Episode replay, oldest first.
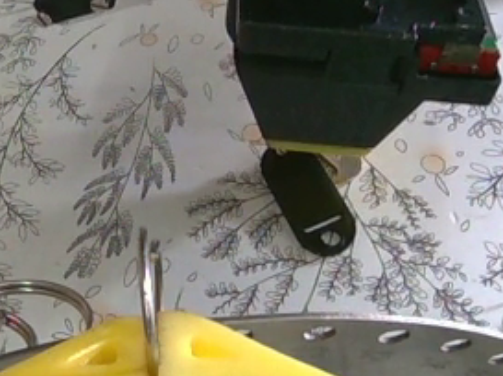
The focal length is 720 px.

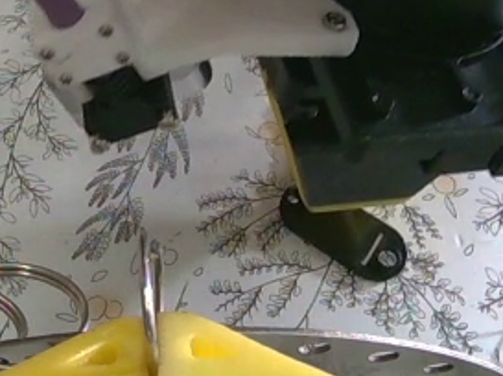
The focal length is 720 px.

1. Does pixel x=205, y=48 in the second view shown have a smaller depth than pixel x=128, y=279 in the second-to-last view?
yes
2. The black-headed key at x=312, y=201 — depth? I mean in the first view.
10.5 inches
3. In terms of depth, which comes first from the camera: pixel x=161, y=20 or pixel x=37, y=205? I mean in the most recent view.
pixel x=161, y=20
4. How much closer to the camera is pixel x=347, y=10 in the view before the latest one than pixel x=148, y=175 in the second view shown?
4.1 inches
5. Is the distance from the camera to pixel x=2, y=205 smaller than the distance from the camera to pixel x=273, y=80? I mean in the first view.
no
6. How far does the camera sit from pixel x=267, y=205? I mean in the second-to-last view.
10.8 inches
